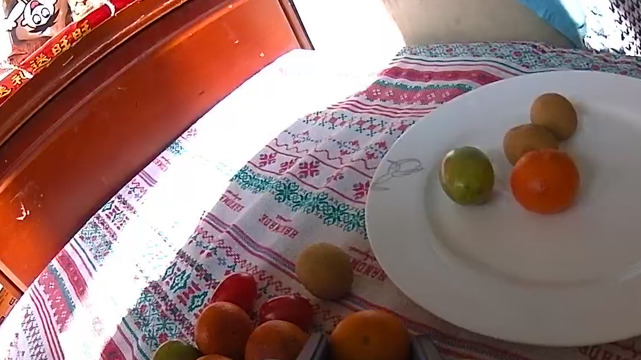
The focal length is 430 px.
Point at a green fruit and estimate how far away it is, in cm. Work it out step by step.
Location: (467, 176)
Edge pixels: (466, 146), (466, 206)
Apparent span = 206 - 146 = 60 px
Actual span ≈ 3.0 cm
Distance = focal length · actual span / apparent span = 430 · 3.0 / 60 = 21.5 cm
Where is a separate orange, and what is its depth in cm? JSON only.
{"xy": [371, 349], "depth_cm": 13.0}
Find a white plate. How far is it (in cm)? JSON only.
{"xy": [547, 271], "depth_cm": 17.2}
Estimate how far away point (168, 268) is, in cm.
28.2
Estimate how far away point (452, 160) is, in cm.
21.2
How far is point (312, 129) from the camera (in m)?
0.349
